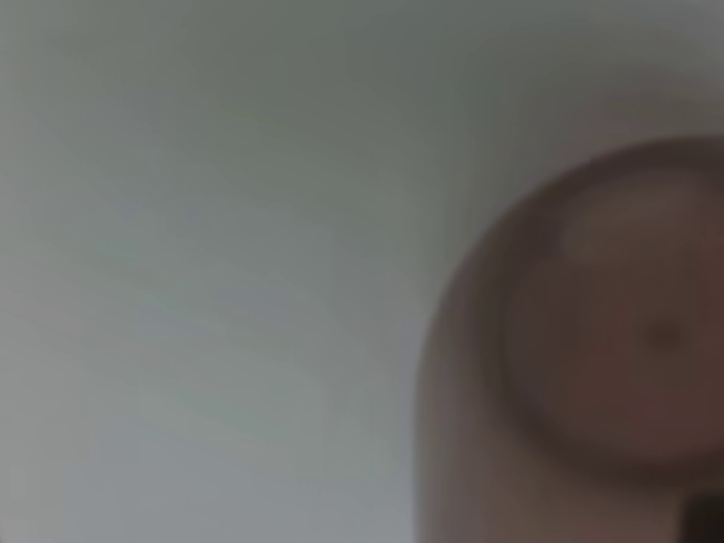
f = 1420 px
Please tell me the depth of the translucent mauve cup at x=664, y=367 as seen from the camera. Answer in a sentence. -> The camera is 18.9 cm from the translucent mauve cup at x=664, y=367.
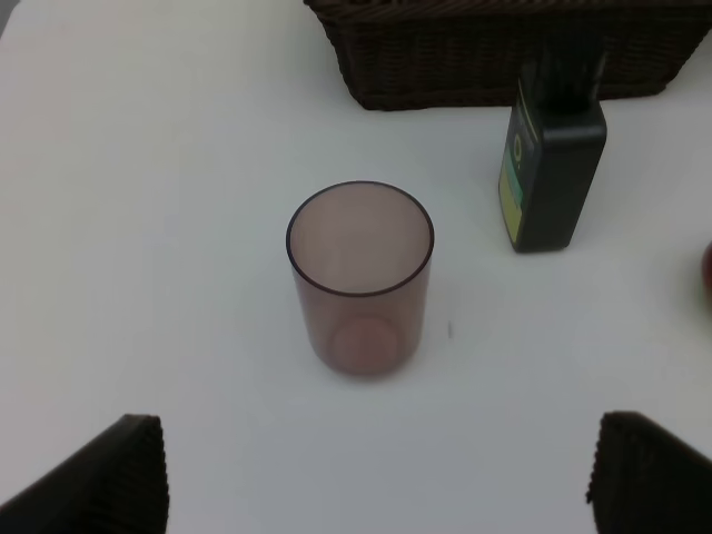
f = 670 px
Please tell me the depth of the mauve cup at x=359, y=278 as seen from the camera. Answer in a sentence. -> The camera is 37.5 cm from the mauve cup at x=359, y=278.
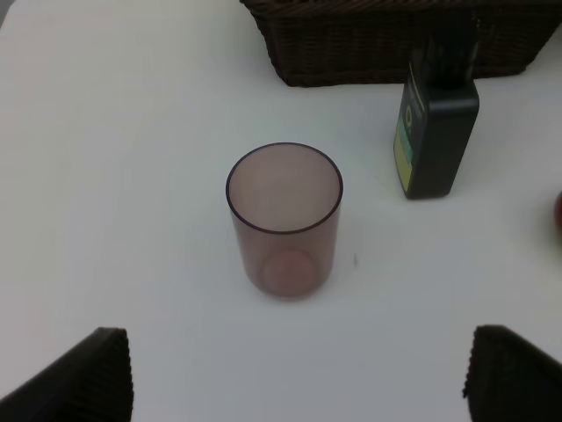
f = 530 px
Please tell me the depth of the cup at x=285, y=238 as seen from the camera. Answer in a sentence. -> The camera is 31.4 cm from the cup at x=285, y=238.
